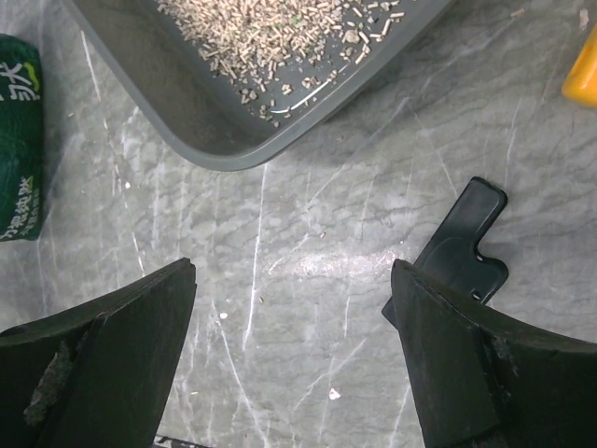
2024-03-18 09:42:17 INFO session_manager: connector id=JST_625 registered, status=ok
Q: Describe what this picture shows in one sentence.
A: A black two-fingered gripper is above a grey marbled surface with a grey tray of pellets, a flat black object, a dark green package and part of a yellow-orange object.
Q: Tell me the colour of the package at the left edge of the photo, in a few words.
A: Dark green with white lettering
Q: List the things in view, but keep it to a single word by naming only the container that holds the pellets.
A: Tray
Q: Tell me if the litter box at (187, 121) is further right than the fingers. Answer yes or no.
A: No.
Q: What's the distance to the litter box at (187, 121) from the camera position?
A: Approximately 0.216 m.
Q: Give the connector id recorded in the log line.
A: JST_625
